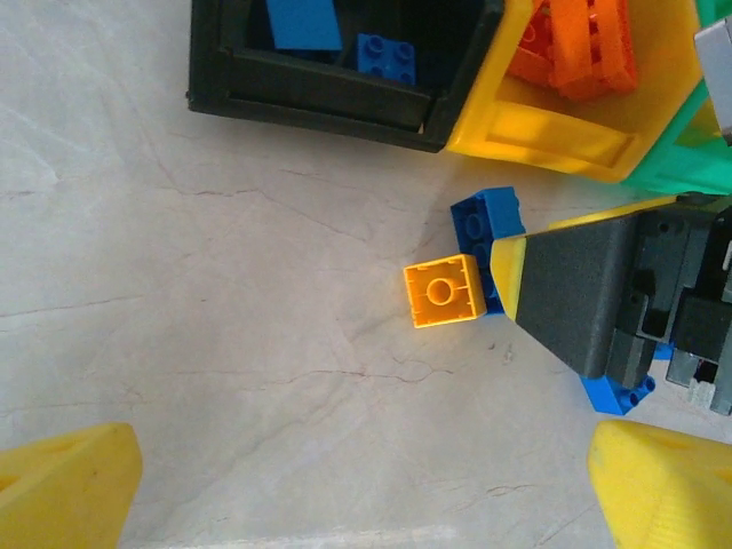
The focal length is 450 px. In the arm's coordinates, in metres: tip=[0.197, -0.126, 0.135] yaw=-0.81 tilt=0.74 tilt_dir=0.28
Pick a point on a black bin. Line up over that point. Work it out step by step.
Black bin: at (321, 103)
Where the gripper would land: (257, 400)
Gap right in the picture: about 0.017 m
Gap up in the picture: about 0.129 m
Picture right, in the arm's axes = (cos(yaw), sin(yaw)) = (cos(-0.81), sin(-0.81)) = (0.689, -0.724)
Picture up, in the arm's axes = (-sin(yaw), cos(yaw)) = (0.724, 0.689)
Move = gap right * picture right + gap up * picture up = 0.017 * (0.689, -0.724) + 0.129 * (0.724, 0.689) = (0.105, 0.077) m
Goal = tip + move = (0.197, -0.126) + (0.105, 0.077) = (0.302, -0.049) m
Distance to move = sqrt(0.105^2 + 0.077^2) = 0.130 m
Lined up to begin with (within 0.02 m)? 0.130 >= 0.02, so no
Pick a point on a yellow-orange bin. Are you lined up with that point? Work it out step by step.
Yellow-orange bin: at (549, 130)
Where the gripper would land: (257, 400)
Gap right in the picture: about 0.135 m
Gap up in the picture: about 0.133 m
Picture right, in the arm's axes = (cos(yaw), sin(yaw)) = (cos(-0.81), sin(-0.81)) = (0.689, -0.724)
Picture up, in the arm's axes = (-sin(yaw), cos(yaw)) = (0.724, 0.689)
Move = gap right * picture right + gap up * picture up = 0.135 * (0.689, -0.724) + 0.133 * (0.724, 0.689) = (0.189, -0.006) m
Goal = tip + move = (0.197, -0.126) + (0.189, -0.006) = (0.386, -0.132) m
Distance to move = sqrt(0.189^2 + (-0.006)^2) = 0.189 m
Lined up (within 0.02 m)? 0.189 >= 0.02, so no
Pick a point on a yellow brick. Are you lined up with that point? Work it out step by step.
Yellow brick: at (443, 292)
Where the gripper would land: (257, 400)
Gap right in the picture: about 0.086 m
Gap up in the picture: about 0.051 m
Picture right, in the arm's axes = (cos(yaw), sin(yaw)) = (cos(-0.81), sin(-0.81)) = (0.689, -0.724)
Picture up, in the arm's axes = (-sin(yaw), cos(yaw)) = (0.724, 0.689)
Move = gap right * picture right + gap up * picture up = 0.086 * (0.689, -0.724) + 0.051 * (0.724, 0.689) = (0.096, -0.027) m
Goal = tip + move = (0.197, -0.126) + (0.096, -0.027) = (0.293, -0.153) m
Distance to move = sqrt(0.096^2 + (-0.027)^2) = 0.100 m
Lined up (within 0.02 m)? 0.100 >= 0.02, so no
